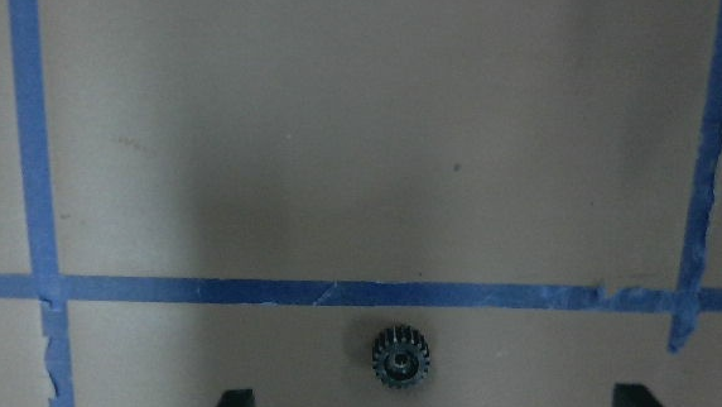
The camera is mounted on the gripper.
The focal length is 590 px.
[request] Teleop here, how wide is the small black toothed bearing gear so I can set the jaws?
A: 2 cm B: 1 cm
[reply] A: 2 cm
